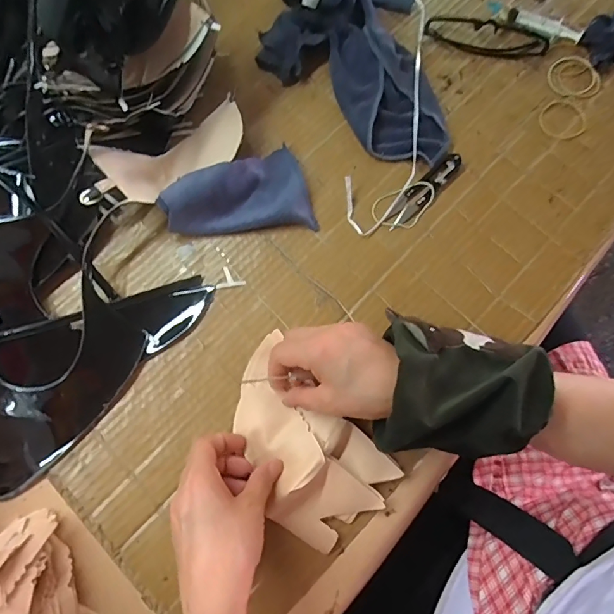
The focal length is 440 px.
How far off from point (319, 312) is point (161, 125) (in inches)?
10.27

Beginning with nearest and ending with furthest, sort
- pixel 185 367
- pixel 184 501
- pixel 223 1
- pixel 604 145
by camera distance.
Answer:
pixel 184 501 → pixel 185 367 → pixel 604 145 → pixel 223 1

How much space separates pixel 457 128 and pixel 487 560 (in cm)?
41.6

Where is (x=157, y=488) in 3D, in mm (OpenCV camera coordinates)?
(-129, 157, 383)

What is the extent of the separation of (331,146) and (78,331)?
1.031ft

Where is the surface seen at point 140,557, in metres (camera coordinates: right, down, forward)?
(-0.141, 0.212, 0.375)

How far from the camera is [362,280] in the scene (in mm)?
429

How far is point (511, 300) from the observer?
0.42 metres

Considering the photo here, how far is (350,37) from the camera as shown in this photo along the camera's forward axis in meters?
0.47

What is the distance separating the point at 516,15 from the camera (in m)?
0.49

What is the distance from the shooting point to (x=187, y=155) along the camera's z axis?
17.87 inches

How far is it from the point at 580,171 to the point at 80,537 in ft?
1.92

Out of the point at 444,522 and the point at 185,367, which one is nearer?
the point at 185,367

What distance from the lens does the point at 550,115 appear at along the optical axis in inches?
18.46

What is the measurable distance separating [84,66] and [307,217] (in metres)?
0.23

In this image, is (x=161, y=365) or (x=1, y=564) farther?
(x=161, y=365)

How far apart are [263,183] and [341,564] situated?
0.36 metres

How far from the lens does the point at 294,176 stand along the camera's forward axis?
452 millimetres

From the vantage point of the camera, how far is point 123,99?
40.0 cm

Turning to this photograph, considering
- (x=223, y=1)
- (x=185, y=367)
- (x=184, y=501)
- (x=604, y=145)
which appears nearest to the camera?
(x=184, y=501)

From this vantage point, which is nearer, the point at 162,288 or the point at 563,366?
the point at 162,288

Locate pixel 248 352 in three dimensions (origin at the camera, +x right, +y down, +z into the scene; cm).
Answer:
(-5.5, 4.3, 41.5)

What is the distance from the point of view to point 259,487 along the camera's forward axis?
1.129ft
